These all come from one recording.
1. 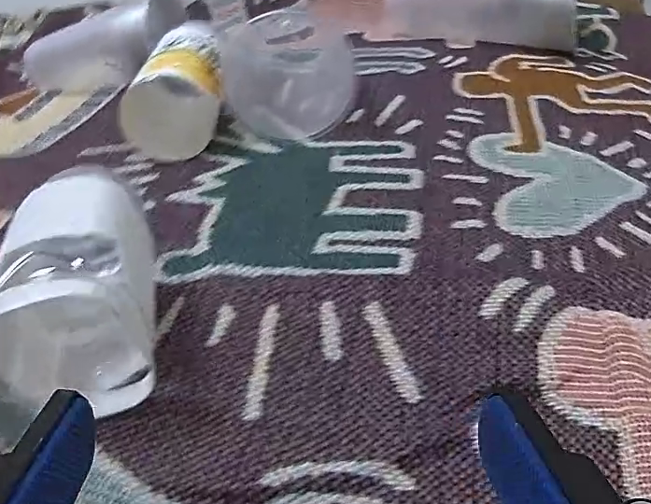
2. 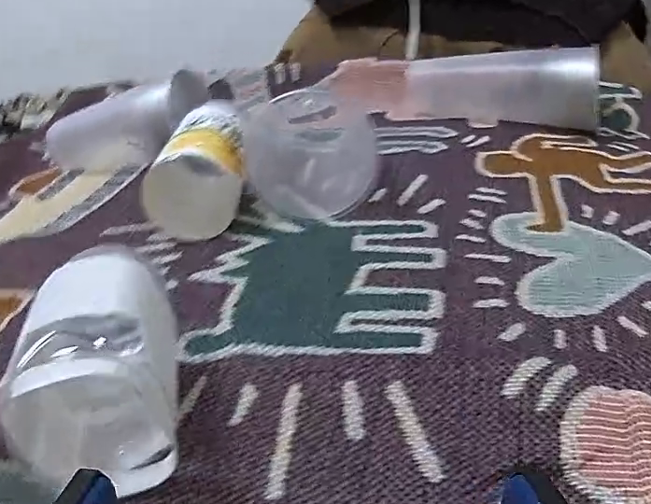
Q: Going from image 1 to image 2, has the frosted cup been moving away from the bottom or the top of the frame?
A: The top.
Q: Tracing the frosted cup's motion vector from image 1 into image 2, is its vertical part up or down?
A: Down.
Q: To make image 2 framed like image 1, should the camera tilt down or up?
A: Down.
